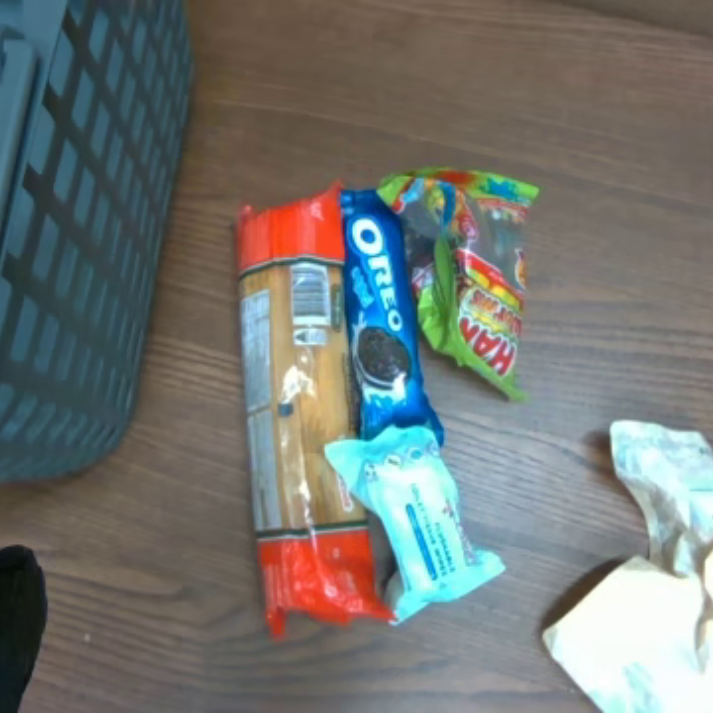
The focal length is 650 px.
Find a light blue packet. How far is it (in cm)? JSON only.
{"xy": [393, 468], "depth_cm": 40.6}
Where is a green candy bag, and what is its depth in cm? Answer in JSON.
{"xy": [462, 208], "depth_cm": 43.3}
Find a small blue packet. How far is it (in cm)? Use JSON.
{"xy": [379, 305], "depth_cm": 44.8}
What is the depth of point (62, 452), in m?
0.35
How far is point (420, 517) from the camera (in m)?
0.40
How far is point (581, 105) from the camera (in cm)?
53.4
